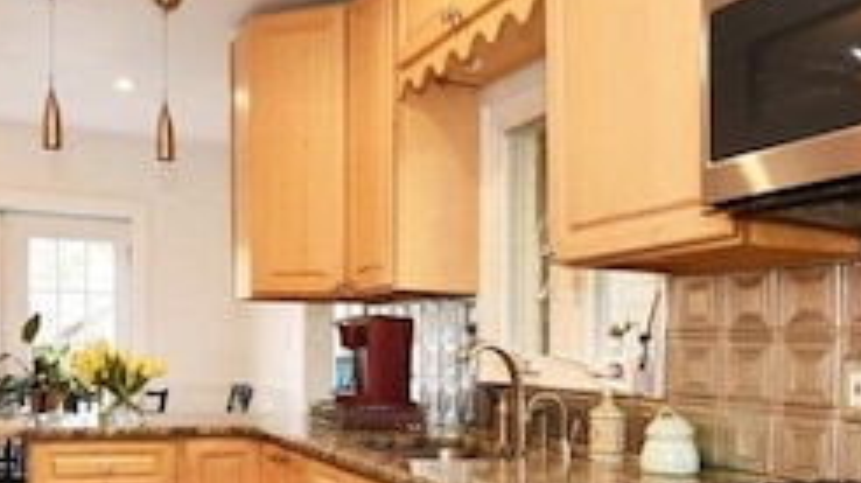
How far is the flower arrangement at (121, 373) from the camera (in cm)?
362.3
